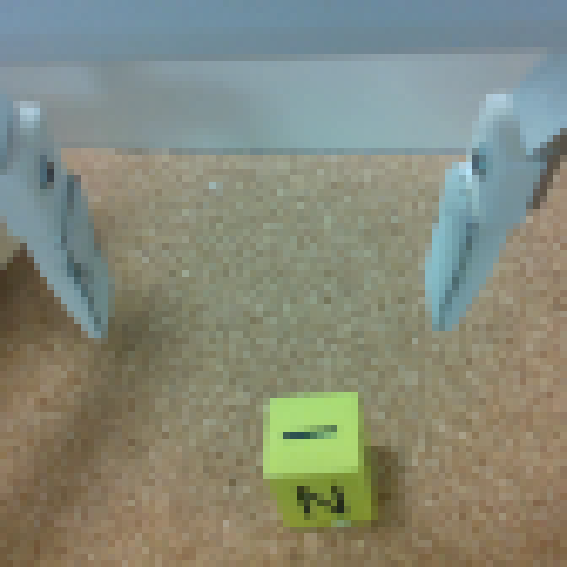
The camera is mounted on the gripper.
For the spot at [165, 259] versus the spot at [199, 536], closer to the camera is the spot at [199, 536].
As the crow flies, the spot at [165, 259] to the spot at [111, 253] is 4 cm.
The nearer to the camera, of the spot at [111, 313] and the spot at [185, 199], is the spot at [111, 313].
